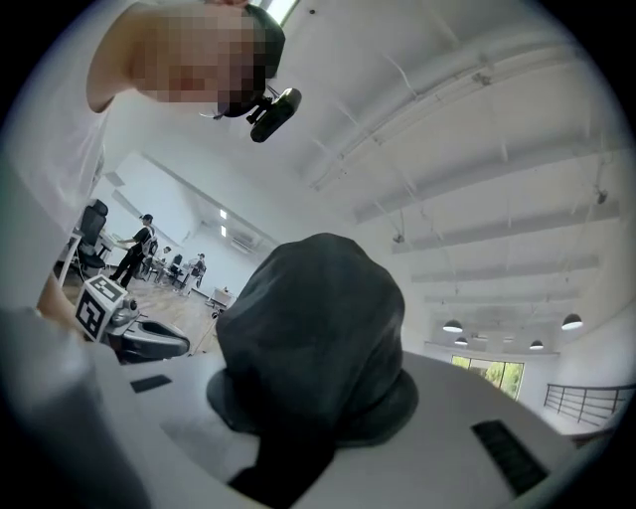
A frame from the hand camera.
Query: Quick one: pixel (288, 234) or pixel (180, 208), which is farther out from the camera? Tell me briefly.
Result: Between pixel (180, 208) and pixel (288, 234), the more distant from the lens is pixel (180, 208).
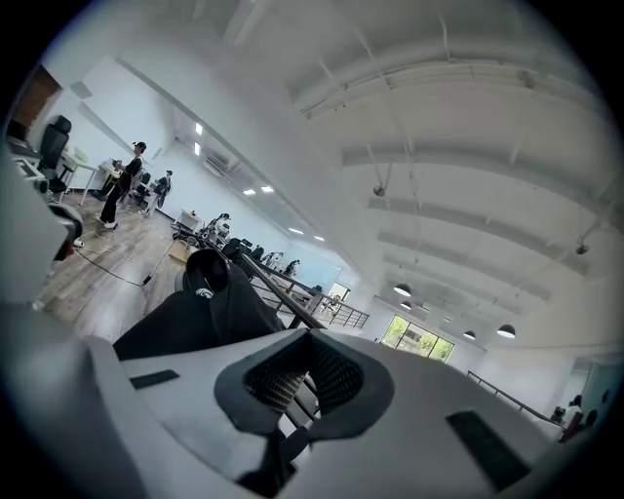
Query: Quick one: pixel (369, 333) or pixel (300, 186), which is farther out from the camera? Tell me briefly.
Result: Between pixel (300, 186) and pixel (369, 333), the more distant from the lens is pixel (369, 333).
